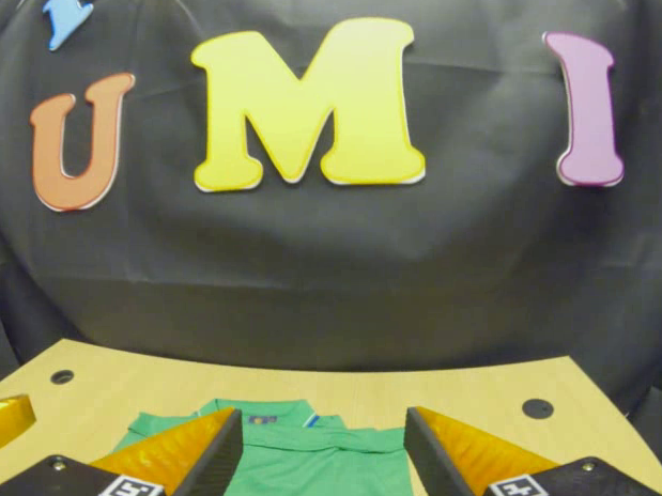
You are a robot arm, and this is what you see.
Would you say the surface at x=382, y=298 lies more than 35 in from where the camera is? No.
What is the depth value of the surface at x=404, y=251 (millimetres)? The camera is 516 mm from the surface at x=404, y=251.
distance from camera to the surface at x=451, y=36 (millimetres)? I'd estimate 452 mm.
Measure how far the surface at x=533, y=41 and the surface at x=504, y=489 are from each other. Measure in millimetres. Around 690 mm.
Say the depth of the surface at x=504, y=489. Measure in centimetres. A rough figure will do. Maybe 6 cm.
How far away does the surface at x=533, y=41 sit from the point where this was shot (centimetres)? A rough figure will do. The depth is 43 cm.
